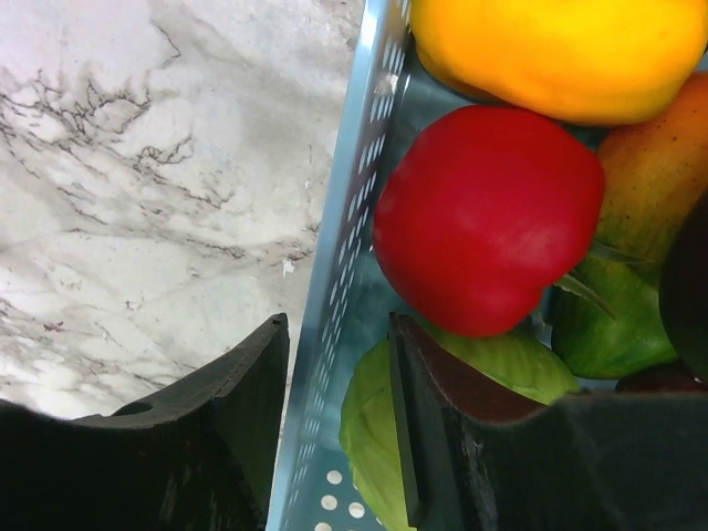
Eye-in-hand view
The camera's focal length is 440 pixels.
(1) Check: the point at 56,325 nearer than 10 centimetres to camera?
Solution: No
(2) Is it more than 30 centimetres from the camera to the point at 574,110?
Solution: No
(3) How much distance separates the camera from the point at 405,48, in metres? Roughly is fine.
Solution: Depth: 0.16 metres.
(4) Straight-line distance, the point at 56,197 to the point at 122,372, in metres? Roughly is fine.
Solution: About 0.11 metres.
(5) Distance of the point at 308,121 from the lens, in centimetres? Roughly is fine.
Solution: It's about 19 centimetres away.
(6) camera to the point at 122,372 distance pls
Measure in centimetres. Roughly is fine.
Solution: Roughly 26 centimetres.
